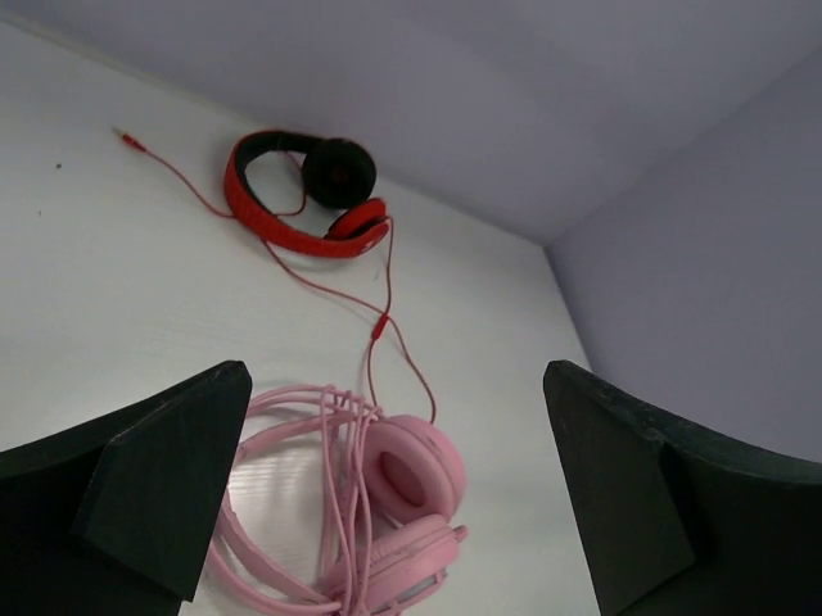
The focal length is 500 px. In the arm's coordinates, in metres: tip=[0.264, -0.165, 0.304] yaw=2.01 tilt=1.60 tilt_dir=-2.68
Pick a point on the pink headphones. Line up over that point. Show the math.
Pink headphones: pixel (392, 465)
Where the gripper would land: (128, 574)
Offset right in the image ≈ 0.171 m
Offset up in the image ≈ 0.104 m
Image right, in the arm's axes = (cos(yaw), sin(yaw)) = (cos(2.01), sin(2.01)) = (-0.425, 0.905)
Image up, in the arm's axes = (-sin(yaw), cos(yaw)) = (-0.905, -0.425)
Move = offset right × image right + offset up × image up = 0.171 × (-0.425, 0.905) + 0.104 × (-0.905, -0.425) = (-0.167, 0.111) m
Target = tip + move = (0.264, -0.165) + (-0.167, 0.111) = (0.097, -0.054) m
Length of the move = √((-0.167)² + 0.111²) = 0.201 m
Lined up before moving (within 0.02 m)? 0.201 ≥ 0.02, so no
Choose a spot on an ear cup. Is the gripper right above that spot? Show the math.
Ear cup: pixel (369, 212)
Where the gripper would land: (128, 574)
Offset right in the image ≈ 0.101 m
Offset up in the image ≈ 0.365 m
Image right, in the arm's axes = (cos(yaw), sin(yaw)) = (cos(2.01), sin(2.01)) = (-0.425, 0.905)
Image up, in the arm's axes = (-sin(yaw), cos(yaw)) = (-0.905, -0.425)
Move = offset right × image right + offset up × image up = 0.101 × (-0.425, 0.905) + 0.365 × (-0.905, -0.425) = (-0.373, -0.064) m
Target = tip + move = (0.264, -0.165) + (-0.373, -0.064) = (-0.109, -0.229) m
Length of the move = √((-0.373)² + (-0.064)²) = 0.378 m
Lined up (within 0.02 m)? 0.378 ≥ 0.02, so no
